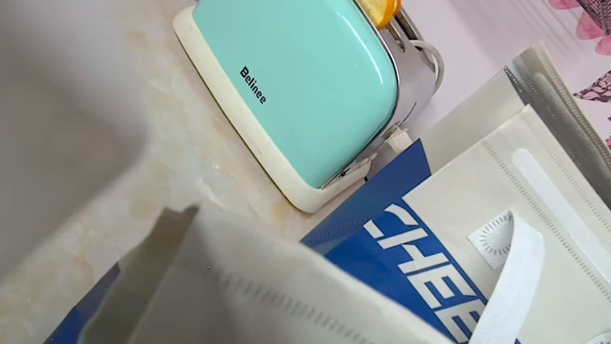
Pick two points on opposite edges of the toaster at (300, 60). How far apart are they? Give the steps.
Physical size ~ 18.6 cm
Opposite edges: (229, 120), (362, 9)
Size in pixels = sqrt((362 - 229)**2 + (120 - 9)**2) = 173 px
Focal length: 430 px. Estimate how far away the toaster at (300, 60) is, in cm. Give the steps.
Depth = focal length * physical size / size in pixels = 430 * 18.6 / 173 = 46.2 cm
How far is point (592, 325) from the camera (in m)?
0.248
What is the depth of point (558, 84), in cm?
27.7
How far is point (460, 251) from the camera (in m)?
0.261
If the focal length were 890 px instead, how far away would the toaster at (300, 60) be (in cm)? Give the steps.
Depth = focal length * physical size / size in pixels = 890 * 18.6 / 173 = 95.7 cm
